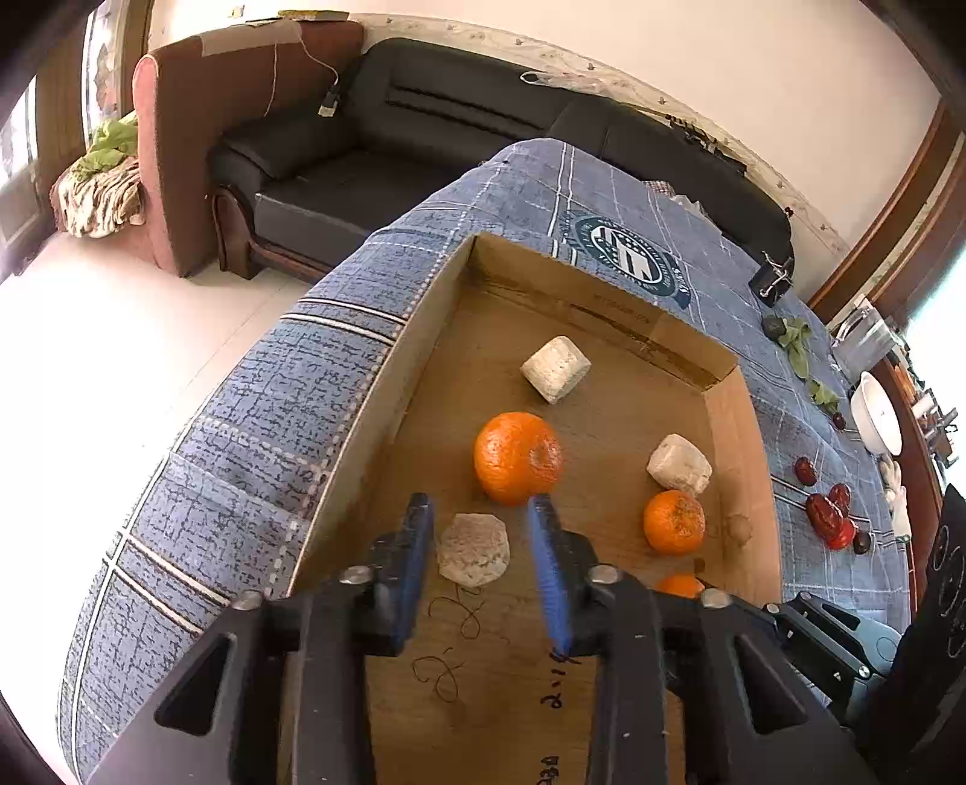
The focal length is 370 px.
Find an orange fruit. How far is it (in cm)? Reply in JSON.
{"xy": [518, 459], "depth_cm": 13.0}
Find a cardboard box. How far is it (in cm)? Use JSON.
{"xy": [477, 701], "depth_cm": 10.2}
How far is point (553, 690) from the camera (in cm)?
11.0
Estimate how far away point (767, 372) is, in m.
0.31
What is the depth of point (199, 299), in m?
1.00
